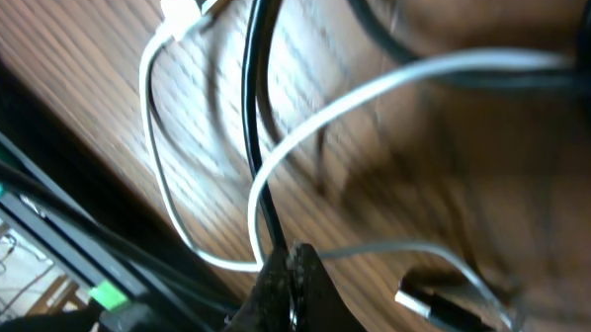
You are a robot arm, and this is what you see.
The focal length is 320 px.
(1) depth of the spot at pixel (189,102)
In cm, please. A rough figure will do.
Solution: 12 cm
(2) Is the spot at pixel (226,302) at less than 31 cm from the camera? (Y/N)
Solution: Y
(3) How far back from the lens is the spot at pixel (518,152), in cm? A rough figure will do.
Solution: 10 cm
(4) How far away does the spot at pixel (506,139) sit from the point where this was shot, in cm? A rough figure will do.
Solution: 10 cm
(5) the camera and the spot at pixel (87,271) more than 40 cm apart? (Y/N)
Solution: N
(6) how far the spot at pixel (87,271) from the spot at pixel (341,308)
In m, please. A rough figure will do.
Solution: 0.16 m
